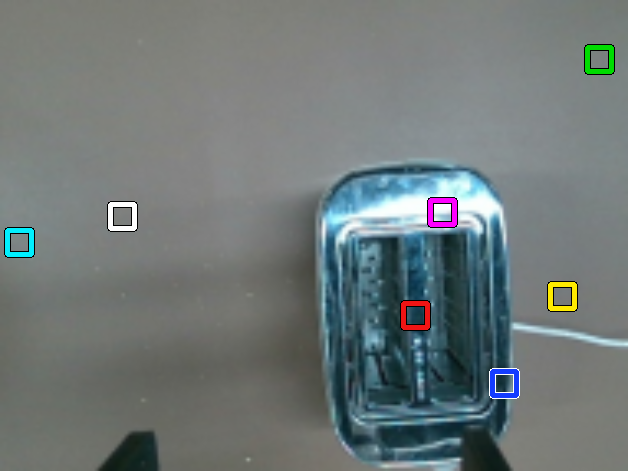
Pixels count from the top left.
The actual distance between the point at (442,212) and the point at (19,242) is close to 48 cm.
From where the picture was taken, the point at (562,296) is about 58 cm away.
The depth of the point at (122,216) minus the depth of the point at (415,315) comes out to 19 cm.
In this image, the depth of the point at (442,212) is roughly 40 cm.
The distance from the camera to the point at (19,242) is 60 cm.
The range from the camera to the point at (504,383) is 41 cm.
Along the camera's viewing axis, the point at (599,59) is 57 cm out.
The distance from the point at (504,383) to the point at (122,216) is 44 cm.
